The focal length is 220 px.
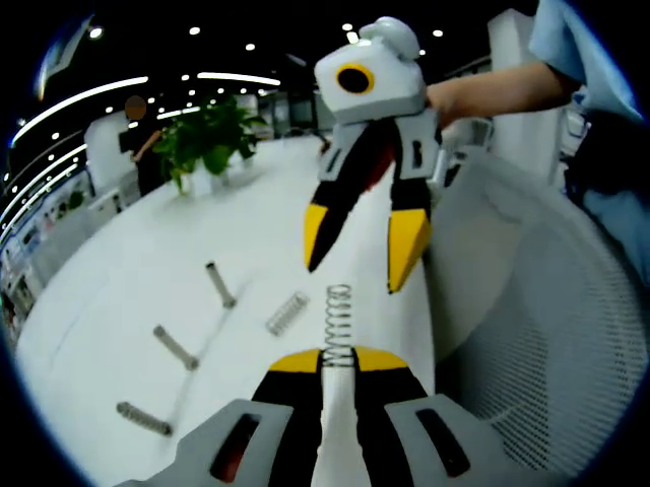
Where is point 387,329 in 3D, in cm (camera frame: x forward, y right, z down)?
(18.8, 5.2, 7.6)

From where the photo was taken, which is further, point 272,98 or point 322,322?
point 272,98

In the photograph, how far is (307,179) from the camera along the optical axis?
0.581m

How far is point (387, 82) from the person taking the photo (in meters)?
0.108

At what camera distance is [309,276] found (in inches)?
10.07

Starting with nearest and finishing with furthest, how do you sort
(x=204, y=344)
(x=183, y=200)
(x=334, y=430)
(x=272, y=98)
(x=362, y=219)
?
(x=334, y=430) → (x=204, y=344) → (x=362, y=219) → (x=183, y=200) → (x=272, y=98)

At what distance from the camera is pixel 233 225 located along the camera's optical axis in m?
0.382

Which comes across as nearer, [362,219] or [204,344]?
[204,344]

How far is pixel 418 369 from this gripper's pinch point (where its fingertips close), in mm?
89

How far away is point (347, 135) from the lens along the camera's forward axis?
0.162m

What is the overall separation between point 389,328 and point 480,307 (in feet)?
0.310

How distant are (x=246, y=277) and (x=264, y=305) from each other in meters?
0.059

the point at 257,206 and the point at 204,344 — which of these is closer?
the point at 204,344

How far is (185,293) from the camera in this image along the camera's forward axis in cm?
23.7

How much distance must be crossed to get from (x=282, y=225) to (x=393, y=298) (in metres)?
0.228

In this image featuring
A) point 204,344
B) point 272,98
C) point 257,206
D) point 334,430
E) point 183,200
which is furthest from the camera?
point 272,98

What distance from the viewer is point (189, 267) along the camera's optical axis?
282 mm

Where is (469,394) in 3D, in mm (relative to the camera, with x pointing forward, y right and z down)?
(127, 120, 127)

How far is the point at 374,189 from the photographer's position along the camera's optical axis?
0.481 m

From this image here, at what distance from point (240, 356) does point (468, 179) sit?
0.335 meters

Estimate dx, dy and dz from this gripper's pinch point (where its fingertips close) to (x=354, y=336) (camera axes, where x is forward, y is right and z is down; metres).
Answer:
(0.070, 0.018, 0.022)

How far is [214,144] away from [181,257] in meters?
0.333

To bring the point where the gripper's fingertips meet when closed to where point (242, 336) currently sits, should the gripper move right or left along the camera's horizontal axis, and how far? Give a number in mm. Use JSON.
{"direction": "left", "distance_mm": 92}

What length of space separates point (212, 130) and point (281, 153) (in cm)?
59.0

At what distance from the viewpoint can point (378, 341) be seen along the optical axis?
0.586ft

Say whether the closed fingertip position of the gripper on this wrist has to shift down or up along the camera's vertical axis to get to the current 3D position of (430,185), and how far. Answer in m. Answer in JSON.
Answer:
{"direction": "up", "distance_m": 0.098}

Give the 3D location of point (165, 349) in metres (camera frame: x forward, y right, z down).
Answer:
(0.164, -0.183, 0.111)
